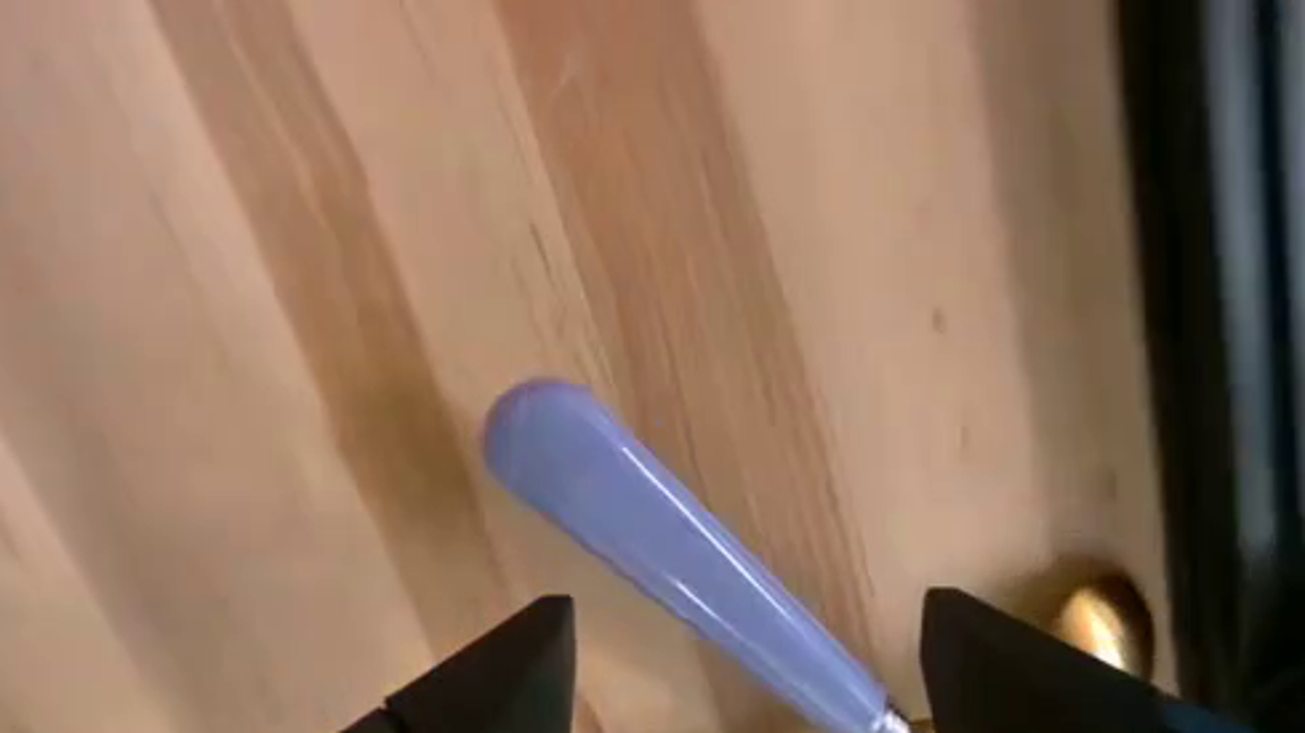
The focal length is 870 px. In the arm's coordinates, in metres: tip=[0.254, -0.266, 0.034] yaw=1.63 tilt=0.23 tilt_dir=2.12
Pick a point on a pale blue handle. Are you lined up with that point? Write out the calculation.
Pale blue handle: pixel (568, 457)
Where the gripper would land: (697, 548)
Gap right in the image ≈ -0.021 m
Gap up in the image ≈ 0.016 m
Image right, in the arm's axes = (cos(yaw), sin(yaw)) = (cos(1.63), sin(1.63)) = (-0.059, 0.998)
Image up, in the arm's axes = (-sin(yaw), cos(yaw)) = (-0.998, -0.059)
Move = gap right · image right + gap up · image up = -0.021 · (-0.059, 0.998) + 0.016 · (-0.998, -0.059) = (-0.015, -0.022) m
New position = tip + move = (0.254, -0.266) + (-0.015, -0.022) = (0.239, -0.288) m
Distance to move = √((-0.015)² + (-0.022)²) = 0.027 m
Lined up (within 0.02 m)? 0.027 ≥ 0.02, so no
